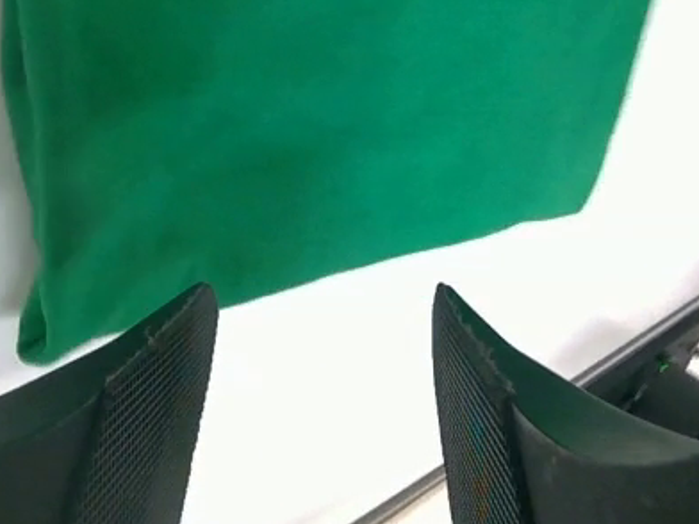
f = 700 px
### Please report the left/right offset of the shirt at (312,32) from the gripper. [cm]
0.3 centimetres to the left

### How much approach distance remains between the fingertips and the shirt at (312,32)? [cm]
~6.6 centimetres

